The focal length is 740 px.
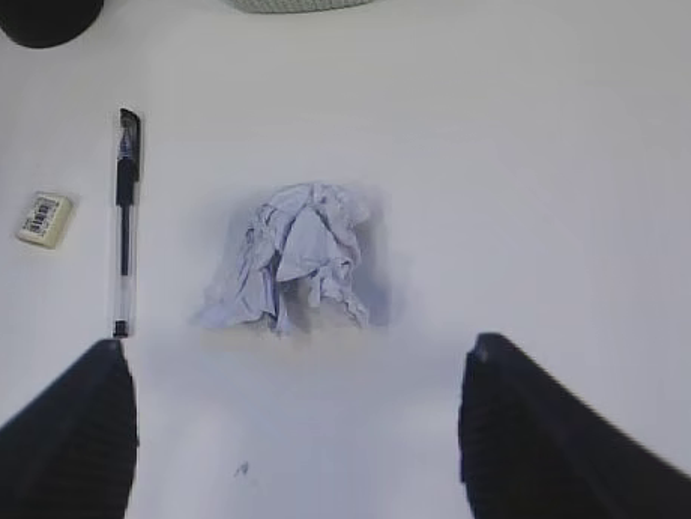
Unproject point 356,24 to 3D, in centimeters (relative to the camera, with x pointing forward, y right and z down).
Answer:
(47.5, 0.8, -15.3)

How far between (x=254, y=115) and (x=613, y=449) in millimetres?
400

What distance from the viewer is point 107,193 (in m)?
0.45

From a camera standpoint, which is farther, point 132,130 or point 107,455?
point 132,130

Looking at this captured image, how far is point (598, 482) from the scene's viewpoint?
81mm

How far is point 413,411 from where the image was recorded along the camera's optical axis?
1.290 feet

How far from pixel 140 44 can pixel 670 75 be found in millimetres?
335

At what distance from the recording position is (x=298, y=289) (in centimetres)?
42.0

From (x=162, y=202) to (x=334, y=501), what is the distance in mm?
200

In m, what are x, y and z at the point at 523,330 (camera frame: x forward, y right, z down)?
(0.400, 0.093, 0.037)

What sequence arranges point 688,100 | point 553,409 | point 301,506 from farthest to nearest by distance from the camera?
point 688,100
point 301,506
point 553,409

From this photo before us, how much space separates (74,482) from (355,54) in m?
0.41

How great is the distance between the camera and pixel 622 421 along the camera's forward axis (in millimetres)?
382

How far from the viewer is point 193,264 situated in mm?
433

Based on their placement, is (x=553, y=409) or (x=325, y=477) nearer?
(x=553, y=409)

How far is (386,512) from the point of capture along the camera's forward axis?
14.95 inches

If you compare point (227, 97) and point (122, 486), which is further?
point (227, 97)

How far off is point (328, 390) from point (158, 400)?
0.09 m

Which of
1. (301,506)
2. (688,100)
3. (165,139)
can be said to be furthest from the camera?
(165,139)

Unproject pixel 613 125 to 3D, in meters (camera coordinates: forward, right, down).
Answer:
(0.431, 0.153, -0.077)

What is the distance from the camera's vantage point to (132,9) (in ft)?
1.64

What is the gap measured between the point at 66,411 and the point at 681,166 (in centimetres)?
40.0

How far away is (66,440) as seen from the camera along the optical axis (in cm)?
8.8
